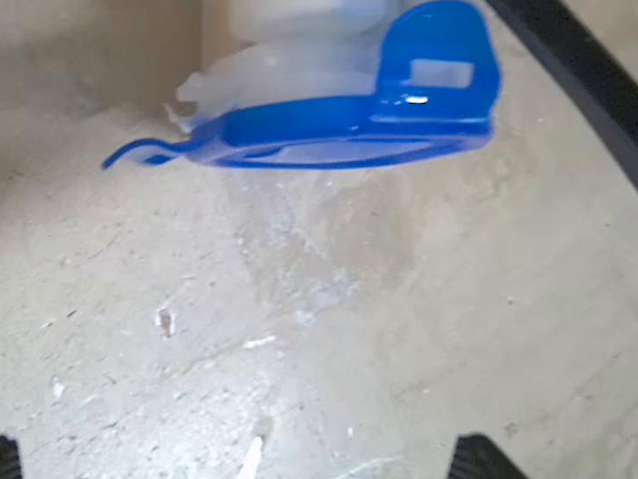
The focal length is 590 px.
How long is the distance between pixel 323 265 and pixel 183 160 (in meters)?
0.07

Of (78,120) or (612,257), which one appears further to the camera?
(612,257)

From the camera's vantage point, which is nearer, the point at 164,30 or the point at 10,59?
the point at 10,59

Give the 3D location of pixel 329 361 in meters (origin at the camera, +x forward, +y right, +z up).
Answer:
(0.232, 0.002, -0.041)

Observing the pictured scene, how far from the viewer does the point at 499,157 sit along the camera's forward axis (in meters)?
0.27

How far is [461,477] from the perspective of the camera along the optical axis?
0.10m

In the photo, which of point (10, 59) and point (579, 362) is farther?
point (579, 362)

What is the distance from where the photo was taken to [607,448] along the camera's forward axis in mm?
313

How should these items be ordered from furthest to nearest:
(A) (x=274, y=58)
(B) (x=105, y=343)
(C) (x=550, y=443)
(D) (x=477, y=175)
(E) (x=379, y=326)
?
1. (C) (x=550, y=443)
2. (D) (x=477, y=175)
3. (E) (x=379, y=326)
4. (B) (x=105, y=343)
5. (A) (x=274, y=58)

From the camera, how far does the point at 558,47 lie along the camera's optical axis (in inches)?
4.74

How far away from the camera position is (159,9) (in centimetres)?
18.9

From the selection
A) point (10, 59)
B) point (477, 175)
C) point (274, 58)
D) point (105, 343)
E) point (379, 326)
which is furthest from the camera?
point (477, 175)

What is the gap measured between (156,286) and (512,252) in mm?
161

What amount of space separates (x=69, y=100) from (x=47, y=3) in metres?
0.03

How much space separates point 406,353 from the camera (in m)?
0.25

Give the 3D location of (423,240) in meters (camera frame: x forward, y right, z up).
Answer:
(0.252, 0.041, 0.001)

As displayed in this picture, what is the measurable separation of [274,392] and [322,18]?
0.431ft

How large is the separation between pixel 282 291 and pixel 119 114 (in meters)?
0.08

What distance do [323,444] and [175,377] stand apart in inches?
2.53

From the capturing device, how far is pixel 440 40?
0.456 ft

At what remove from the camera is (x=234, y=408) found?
21.4cm

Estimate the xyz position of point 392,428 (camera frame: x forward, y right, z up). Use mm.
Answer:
(249, 26, -67)

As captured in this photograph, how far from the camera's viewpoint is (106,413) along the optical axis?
191 mm
